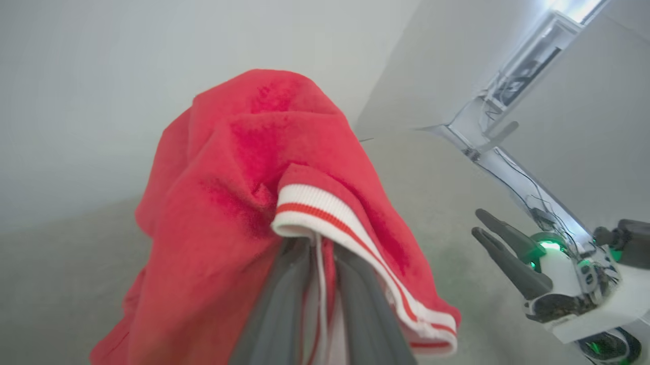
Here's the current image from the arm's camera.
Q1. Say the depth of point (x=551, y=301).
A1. Looks like 22.9cm.

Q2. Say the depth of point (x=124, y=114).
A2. Roughly 34.8cm.

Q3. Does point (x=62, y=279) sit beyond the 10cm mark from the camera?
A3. yep

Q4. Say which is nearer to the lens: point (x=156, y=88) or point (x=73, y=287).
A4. Pretty sure it's point (x=73, y=287).

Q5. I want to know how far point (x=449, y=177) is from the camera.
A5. About 62.6cm from the camera.

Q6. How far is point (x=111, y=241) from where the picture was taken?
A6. I'd estimate 25.5cm.

